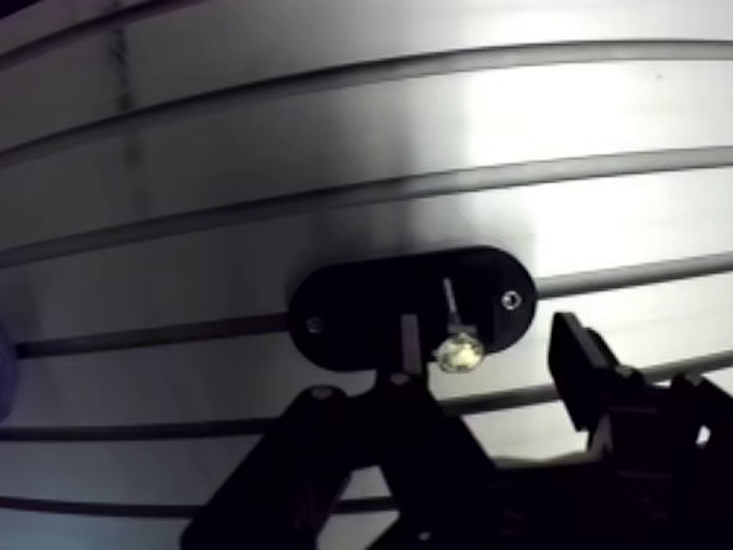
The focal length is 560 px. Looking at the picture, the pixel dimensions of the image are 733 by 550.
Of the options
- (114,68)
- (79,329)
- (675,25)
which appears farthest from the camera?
(79,329)

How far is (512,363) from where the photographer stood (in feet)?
0.794

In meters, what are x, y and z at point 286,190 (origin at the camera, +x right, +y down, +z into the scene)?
(-0.034, -0.035, 0.231)

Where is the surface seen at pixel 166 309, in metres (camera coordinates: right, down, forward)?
(-0.092, 0.016, 0.247)

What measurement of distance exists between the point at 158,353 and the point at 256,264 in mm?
68

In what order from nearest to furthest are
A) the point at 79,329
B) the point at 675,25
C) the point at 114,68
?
the point at 675,25
the point at 114,68
the point at 79,329

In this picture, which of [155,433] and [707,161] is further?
[155,433]

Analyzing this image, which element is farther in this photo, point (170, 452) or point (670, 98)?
point (170, 452)

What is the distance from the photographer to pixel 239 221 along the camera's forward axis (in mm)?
239

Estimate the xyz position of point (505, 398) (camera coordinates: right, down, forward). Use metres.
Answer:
(0.064, 0.058, 0.252)

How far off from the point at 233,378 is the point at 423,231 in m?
0.110

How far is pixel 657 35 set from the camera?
0.205 meters

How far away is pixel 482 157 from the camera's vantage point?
22.3 centimetres

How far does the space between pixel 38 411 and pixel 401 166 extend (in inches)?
9.21

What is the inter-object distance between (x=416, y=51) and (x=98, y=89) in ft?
0.471

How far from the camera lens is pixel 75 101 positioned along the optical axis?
228 millimetres

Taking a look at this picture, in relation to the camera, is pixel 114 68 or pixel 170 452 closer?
pixel 114 68

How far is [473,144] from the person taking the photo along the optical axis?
22.2 centimetres

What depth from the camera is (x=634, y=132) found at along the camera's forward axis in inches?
8.50

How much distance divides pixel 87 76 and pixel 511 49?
0.191m

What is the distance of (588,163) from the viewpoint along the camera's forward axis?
22.6 centimetres

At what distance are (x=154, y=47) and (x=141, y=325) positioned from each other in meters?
0.128

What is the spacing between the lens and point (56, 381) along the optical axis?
0.261 meters
